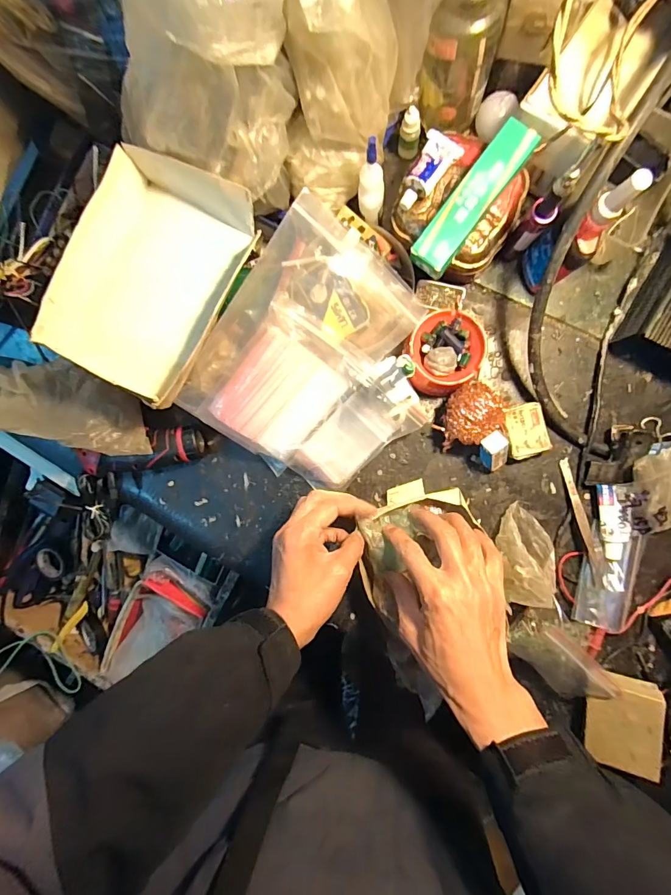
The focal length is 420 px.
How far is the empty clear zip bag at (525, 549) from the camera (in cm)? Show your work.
Endpoints: (515, 502), (537, 608)
Real size ≈ 11.5 cm
Size in pixels = √((537 - 515)² + (608 - 502)²) = 108 px
Depth = focal length × real size / size in pixels = 420 × 11.5 / 108 = 44.7 cm
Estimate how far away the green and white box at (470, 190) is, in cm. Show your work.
Endpoints: (527, 126), (421, 269)
Real size ≈ 16.4 cm
Size in pixels = √((527 - 421)² + (269 - 126)²) = 178 px
Depth = focal length × real size / size in pixels = 420 × 16.4 / 178 = 38.7 cm
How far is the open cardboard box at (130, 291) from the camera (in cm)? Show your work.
Endpoints: (197, 169), (95, 375)
Real size ≈ 21.3 cm
Size in pixels = √((197 - 95)² + (375 - 169)²) = 230 px
Depth = focal length × real size / size in pixels = 420 × 21.3 / 230 = 38.9 cm
